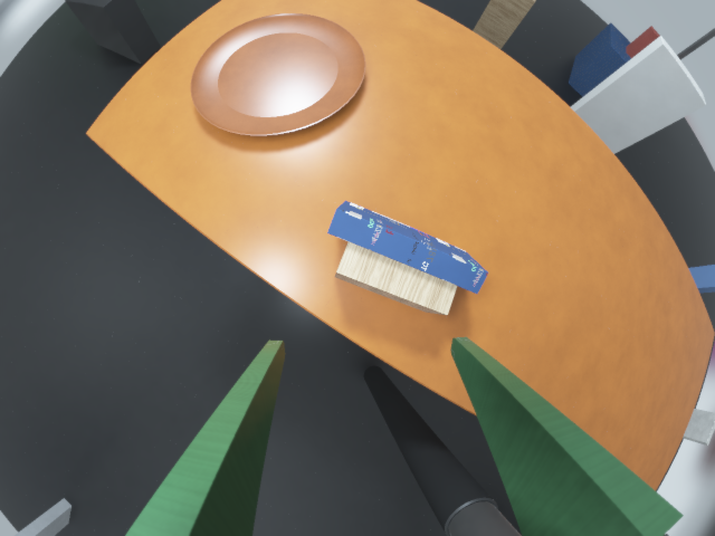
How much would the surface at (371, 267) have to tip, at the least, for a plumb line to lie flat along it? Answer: 90 degrees
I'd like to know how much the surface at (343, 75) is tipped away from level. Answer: 16 degrees
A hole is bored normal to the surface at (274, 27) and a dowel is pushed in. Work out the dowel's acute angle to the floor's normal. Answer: 18 degrees
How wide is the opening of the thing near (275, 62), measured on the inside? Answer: 0.26 meters
